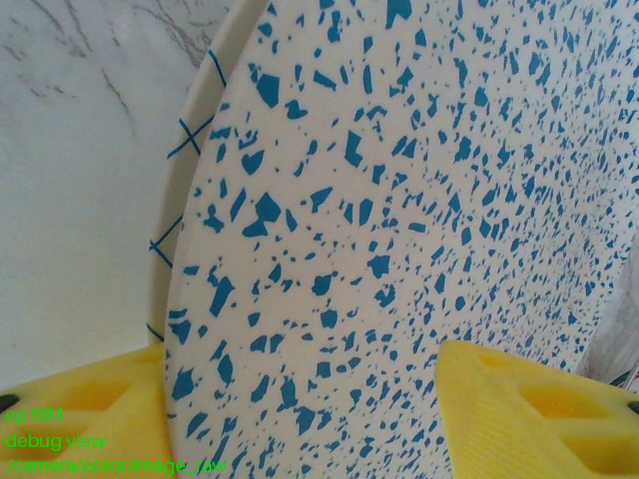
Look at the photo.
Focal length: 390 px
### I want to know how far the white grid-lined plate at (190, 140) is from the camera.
77 mm

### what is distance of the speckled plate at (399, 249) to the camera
115 mm

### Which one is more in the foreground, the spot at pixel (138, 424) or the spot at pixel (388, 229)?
the spot at pixel (138, 424)

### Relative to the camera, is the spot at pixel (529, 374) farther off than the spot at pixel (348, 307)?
no

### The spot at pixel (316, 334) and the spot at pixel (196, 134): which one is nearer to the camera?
the spot at pixel (196, 134)

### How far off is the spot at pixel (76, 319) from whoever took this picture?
88 mm

